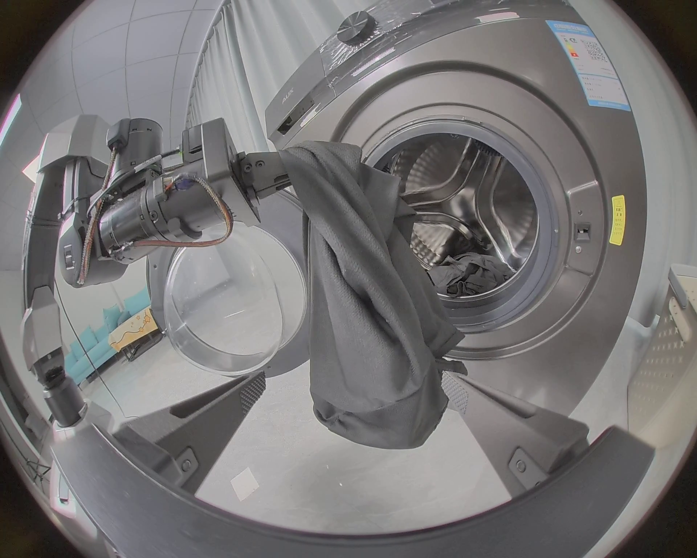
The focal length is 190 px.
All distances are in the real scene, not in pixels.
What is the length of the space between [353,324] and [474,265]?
351mm

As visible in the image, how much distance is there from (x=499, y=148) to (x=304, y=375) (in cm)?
87.0

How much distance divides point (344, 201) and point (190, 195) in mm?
112

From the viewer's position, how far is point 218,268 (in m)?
0.326

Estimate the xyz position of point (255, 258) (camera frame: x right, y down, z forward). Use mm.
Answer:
(-181, -40, 339)

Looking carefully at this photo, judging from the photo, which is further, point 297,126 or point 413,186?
point 413,186

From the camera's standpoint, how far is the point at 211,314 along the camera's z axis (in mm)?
349

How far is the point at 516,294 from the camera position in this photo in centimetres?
21.4

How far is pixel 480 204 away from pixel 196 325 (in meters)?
0.743

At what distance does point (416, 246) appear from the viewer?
621mm

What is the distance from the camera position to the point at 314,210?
0.426ft

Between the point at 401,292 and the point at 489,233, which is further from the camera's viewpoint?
the point at 489,233

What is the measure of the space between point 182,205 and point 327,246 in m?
0.111

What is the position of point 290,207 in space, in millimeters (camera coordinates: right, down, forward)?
(-108, -131, 327)

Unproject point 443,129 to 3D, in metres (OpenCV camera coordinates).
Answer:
(0.114, -0.180, 0.176)

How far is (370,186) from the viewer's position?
15.7cm

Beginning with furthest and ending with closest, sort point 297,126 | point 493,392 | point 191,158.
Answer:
point 297,126
point 191,158
point 493,392

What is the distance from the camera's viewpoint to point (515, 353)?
23.5 centimetres

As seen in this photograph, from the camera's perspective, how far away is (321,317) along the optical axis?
0.578ft

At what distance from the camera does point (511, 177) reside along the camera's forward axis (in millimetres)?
338

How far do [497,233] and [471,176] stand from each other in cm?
16.6

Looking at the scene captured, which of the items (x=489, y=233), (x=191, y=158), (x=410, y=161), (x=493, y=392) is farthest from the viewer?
(x=410, y=161)

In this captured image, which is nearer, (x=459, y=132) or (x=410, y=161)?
(x=459, y=132)
